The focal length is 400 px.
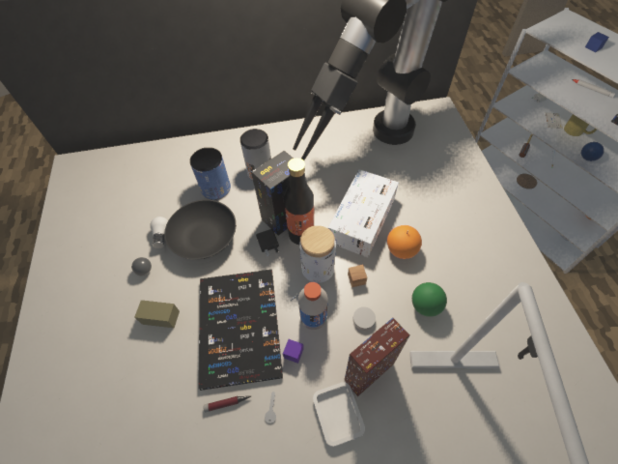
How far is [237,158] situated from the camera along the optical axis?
1.051 meters

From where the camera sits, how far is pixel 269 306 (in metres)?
0.808

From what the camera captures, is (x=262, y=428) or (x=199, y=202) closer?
(x=262, y=428)

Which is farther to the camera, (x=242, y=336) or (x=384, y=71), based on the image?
(x=384, y=71)

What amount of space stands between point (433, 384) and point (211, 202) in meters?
0.601

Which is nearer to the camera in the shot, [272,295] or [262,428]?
[262,428]

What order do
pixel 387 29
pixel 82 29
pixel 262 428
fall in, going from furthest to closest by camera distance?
pixel 82 29, pixel 387 29, pixel 262 428

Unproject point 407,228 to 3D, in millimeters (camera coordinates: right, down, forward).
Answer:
(205, -7, 839)

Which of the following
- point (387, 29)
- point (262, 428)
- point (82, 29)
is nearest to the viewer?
point (262, 428)

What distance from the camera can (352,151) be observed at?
3.458 feet

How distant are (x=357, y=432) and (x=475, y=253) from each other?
45.0 cm

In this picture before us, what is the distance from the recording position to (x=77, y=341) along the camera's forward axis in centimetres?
79.1

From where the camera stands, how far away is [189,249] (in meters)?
0.894

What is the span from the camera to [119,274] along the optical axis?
2.859 ft

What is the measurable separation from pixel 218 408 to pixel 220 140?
68.1cm

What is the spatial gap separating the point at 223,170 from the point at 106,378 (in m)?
0.486

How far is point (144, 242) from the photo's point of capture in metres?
0.915

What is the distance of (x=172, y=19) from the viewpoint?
0.873 metres

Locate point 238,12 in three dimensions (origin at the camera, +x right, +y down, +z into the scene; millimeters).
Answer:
(-155, -486, 886)

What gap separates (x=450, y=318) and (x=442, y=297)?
0.226ft

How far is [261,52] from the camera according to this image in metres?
0.975

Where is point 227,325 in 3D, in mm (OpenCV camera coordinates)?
(-161, 184, 789)

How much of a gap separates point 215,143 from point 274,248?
382mm
